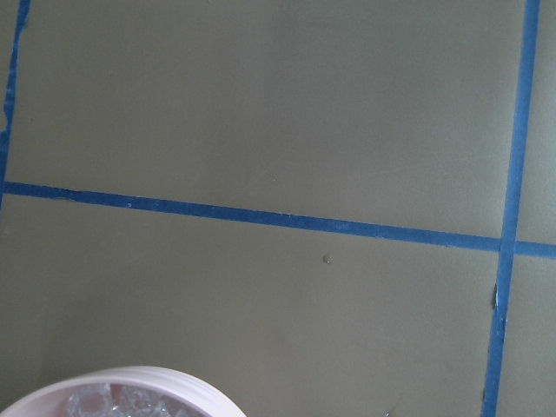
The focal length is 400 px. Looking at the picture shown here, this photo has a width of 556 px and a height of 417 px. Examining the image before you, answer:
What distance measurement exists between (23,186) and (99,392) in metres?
0.17

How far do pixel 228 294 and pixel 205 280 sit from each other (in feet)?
0.07

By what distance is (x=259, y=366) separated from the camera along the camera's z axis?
306 mm

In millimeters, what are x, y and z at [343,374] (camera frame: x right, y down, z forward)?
(48, 126, 301)

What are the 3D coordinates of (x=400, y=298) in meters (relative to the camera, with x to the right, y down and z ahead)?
(0.091, 0.068, 0.300)

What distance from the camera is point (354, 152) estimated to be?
30.6 cm

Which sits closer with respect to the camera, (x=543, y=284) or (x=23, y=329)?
(x=543, y=284)

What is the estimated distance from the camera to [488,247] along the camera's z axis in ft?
0.97

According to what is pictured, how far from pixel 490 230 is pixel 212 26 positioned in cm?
26.4

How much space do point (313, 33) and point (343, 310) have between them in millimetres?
214

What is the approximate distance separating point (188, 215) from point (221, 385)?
0.436ft

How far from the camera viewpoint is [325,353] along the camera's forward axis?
30.3 cm

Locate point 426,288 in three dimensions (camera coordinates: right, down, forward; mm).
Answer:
(110, 61, 298)

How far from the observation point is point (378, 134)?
0.30m

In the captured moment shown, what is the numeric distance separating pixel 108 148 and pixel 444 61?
26.9cm

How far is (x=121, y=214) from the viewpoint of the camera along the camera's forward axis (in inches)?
12.55

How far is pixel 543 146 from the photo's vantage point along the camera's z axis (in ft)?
0.97

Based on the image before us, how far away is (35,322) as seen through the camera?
1.055 ft

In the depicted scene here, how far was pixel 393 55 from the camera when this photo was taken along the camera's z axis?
1.004ft
